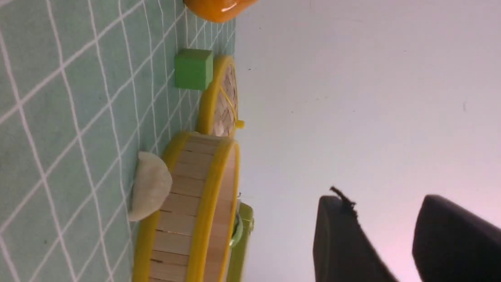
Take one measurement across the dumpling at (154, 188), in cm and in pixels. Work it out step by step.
Actual size ≈ 3.3 cm
Edge pixels: (133, 185), (169, 191)
Size in the image = √((169 - 133)² + (191 - 185)²) = 36 px
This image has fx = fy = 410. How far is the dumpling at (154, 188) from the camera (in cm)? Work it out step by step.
Depth = focal length · actual size / size in the image = 410 · 3.3 / 36 = 37.6 cm
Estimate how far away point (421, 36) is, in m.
0.745
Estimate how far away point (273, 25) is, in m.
0.782
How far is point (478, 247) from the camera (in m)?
0.092
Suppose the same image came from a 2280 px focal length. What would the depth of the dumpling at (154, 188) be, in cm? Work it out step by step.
Depth = focal length · actual size / size in the image = 2280 · 3.3 / 36 = 209.0 cm
